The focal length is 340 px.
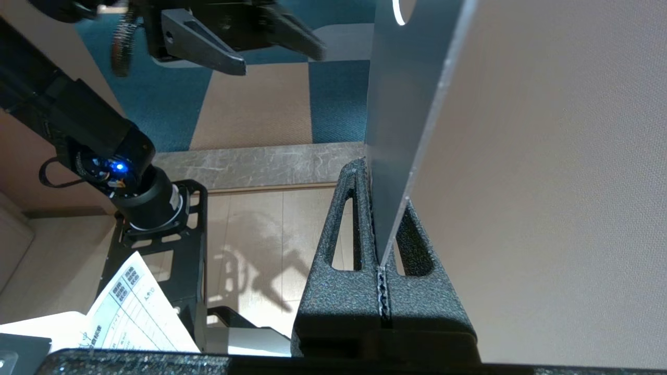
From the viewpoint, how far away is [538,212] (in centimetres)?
29.2

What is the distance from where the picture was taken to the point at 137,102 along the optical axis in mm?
1547

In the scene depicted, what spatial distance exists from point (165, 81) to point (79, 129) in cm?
147.7

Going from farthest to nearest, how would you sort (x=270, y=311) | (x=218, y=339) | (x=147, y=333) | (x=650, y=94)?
1. (x=270, y=311)
2. (x=218, y=339)
3. (x=147, y=333)
4. (x=650, y=94)

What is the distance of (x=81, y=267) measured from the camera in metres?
1.043

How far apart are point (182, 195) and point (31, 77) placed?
253 millimetres

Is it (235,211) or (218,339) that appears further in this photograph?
(235,211)

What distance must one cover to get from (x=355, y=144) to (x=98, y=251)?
0.969 meters

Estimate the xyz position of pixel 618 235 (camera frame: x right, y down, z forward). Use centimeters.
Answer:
(18.7, 3.2, 22.2)

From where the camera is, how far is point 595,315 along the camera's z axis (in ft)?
0.821

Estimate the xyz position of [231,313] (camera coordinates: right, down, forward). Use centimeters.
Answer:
(-23.0, 27.5, 73.9)

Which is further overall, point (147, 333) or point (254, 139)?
point (254, 139)

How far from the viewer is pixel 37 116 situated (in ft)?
1.139

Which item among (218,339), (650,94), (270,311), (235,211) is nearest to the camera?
(650,94)

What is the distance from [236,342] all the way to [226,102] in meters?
1.155

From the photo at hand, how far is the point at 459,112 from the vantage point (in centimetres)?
41.4

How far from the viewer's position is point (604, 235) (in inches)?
9.12

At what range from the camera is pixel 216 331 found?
0.702m

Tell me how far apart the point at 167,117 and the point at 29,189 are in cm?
57.1

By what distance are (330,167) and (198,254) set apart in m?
0.830

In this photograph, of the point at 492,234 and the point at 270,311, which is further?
the point at 270,311

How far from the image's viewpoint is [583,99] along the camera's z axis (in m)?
0.232

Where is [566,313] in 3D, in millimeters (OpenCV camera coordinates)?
(192, 104, 279)
